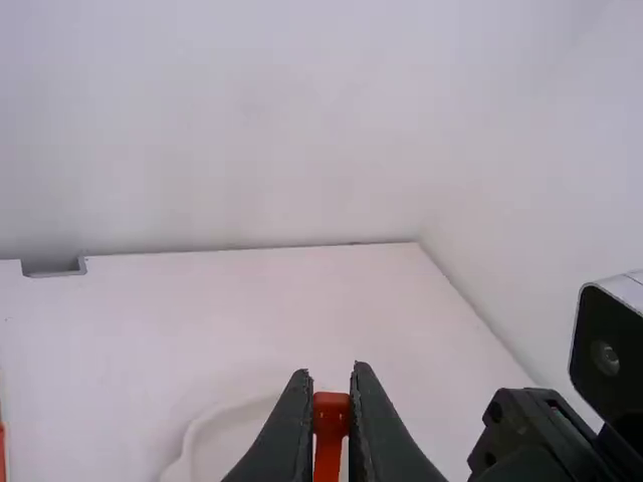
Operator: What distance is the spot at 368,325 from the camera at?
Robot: Relative to the camera, the spot at 368,325 sits at a depth of 0.694 m.
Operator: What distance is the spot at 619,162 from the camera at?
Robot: Relative to the camera, the spot at 619,162 sits at a depth of 0.717 m.
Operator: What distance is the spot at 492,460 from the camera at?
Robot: Relative to the camera, the spot at 492,460 sits at a depth of 0.160 m.
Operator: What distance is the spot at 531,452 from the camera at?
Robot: Relative to the camera, the spot at 531,452 sits at a depth of 0.125 m.
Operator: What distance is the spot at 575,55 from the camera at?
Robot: Relative to the camera, the spot at 575,55 sits at a depth of 0.756 m.
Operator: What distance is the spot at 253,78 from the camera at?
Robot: Relative to the camera, the spot at 253,78 sits at a depth of 0.479 m.
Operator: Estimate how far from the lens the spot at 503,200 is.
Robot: The distance from the camera to the spot at 503,200 comes out to 0.872 m.
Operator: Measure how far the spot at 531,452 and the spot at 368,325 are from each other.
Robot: The real-world distance between the spot at 531,452 and the spot at 368,325 is approximately 0.575 m.
